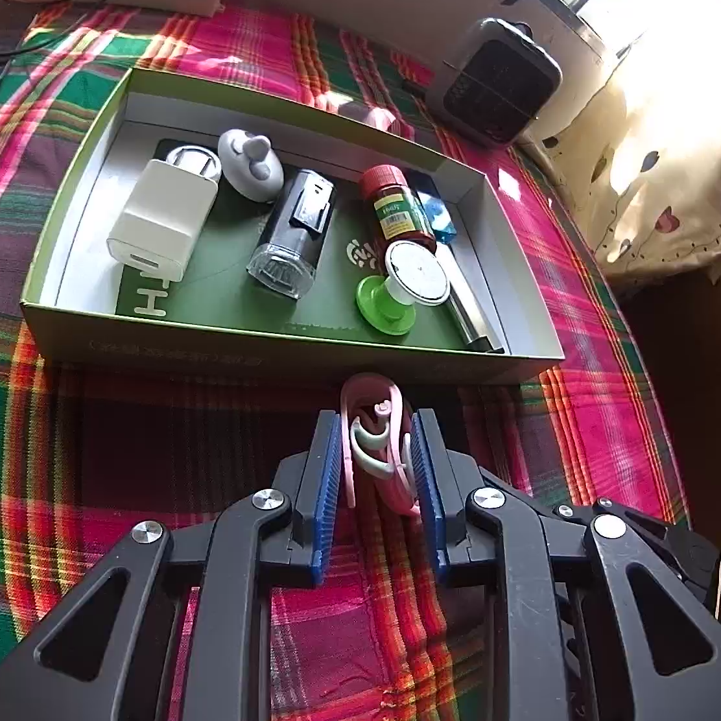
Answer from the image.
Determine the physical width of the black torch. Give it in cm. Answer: roughly 2.5 centimeters
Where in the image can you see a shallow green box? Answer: (x=69, y=216)
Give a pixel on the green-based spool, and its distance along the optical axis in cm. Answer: (x=400, y=284), 16.6 centimeters
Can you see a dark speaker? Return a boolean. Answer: true
